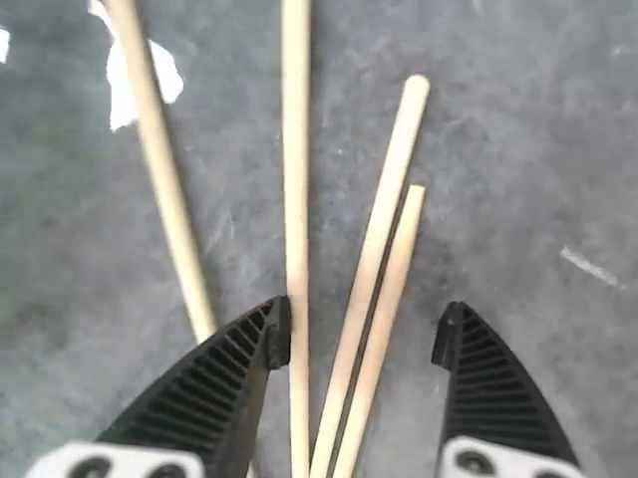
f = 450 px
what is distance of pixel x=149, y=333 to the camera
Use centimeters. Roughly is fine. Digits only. 13
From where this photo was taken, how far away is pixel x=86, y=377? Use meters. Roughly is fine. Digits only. 0.14
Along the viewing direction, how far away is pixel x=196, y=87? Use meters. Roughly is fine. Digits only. 0.10
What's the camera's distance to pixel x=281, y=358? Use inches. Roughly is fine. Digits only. 4
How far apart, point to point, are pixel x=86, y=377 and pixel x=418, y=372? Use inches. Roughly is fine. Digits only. 4
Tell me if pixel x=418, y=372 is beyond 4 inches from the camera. yes
